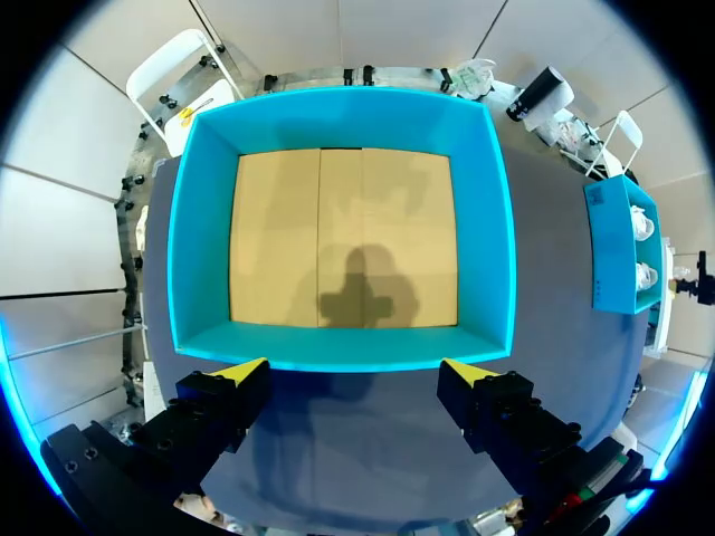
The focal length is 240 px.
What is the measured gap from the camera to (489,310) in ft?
0.81

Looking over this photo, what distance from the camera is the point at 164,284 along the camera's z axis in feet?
1.13

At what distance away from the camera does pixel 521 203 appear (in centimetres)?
34.5

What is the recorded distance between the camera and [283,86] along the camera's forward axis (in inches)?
45.51

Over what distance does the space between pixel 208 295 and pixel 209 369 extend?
166mm

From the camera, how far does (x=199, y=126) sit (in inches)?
8.25

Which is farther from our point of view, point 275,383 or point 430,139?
point 275,383

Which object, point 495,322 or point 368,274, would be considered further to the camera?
point 368,274

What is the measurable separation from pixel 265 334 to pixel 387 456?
1.052ft

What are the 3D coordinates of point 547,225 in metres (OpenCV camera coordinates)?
(0.380, -0.096, 0.346)

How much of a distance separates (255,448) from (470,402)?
46.8cm

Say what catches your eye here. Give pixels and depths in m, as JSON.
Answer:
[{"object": "empty teal box", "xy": [202, 247], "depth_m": 0.264}]

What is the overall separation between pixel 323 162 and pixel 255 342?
10.88 inches

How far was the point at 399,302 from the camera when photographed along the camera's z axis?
0.34 m

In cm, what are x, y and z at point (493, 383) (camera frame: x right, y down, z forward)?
(4.8, 3.9, 6.6)

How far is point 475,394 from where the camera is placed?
0.07 metres

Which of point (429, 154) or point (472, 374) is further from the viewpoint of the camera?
point (429, 154)

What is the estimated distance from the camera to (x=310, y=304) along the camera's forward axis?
1.108ft
